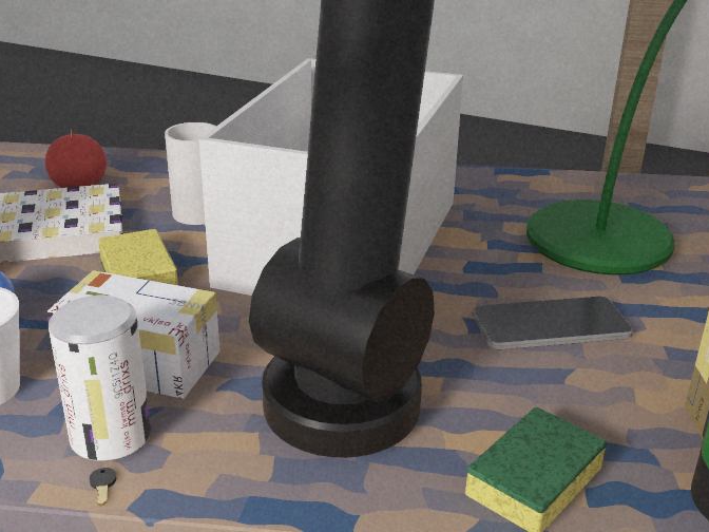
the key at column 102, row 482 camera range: 67.8 centimetres
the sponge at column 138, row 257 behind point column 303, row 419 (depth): 23.3 centimetres
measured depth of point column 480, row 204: 113.9 centimetres
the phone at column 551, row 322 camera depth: 88.1 centimetres
